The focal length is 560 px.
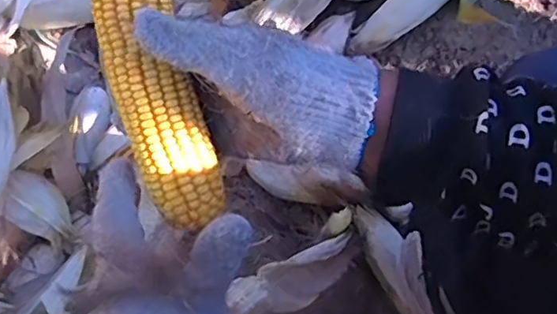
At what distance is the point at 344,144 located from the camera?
341mm

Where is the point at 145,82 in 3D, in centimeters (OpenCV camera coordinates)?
(-8.4, -4.6, 35.1)

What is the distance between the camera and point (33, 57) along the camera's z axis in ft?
2.38

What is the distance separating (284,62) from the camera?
0.32 m

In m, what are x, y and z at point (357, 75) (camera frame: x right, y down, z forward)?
(0.046, -0.047, 0.331)

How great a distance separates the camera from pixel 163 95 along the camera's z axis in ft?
1.16

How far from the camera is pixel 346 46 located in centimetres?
92.8

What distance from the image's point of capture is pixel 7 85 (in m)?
0.72

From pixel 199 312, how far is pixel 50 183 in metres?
0.53

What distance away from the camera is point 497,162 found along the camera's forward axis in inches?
12.91

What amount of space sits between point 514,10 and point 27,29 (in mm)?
826

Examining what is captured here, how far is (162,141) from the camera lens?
0.36m

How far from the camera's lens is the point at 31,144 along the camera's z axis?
2.398 feet

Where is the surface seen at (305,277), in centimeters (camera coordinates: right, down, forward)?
(2.9, 13.4, 62.6)

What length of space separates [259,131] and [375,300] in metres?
0.54

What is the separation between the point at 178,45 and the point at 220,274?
0.435 ft
